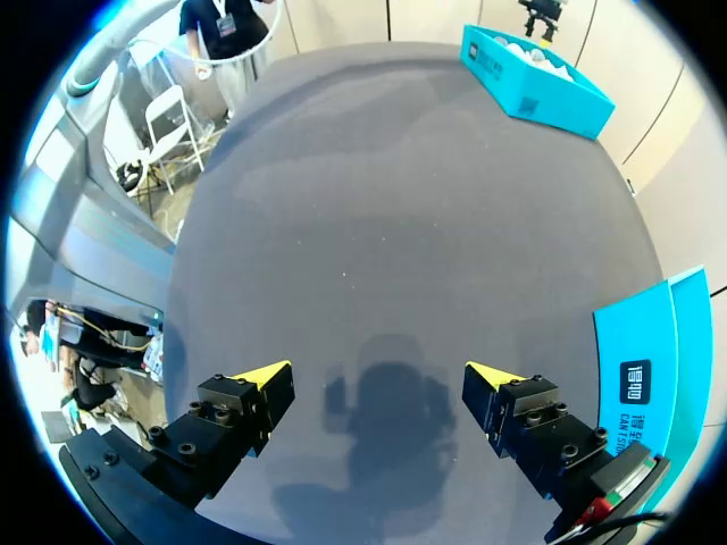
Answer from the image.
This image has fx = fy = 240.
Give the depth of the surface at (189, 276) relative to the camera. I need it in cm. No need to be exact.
The camera is 28 centimetres from the surface at (189, 276).

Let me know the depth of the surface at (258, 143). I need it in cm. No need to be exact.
Close to 36 centimetres.

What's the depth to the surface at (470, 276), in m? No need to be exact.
Maybe 0.26 metres.

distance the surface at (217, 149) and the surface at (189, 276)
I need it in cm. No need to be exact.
It's about 30 centimetres.

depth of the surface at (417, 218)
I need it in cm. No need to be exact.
I'd say 29 centimetres.

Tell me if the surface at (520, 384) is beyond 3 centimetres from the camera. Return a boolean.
true

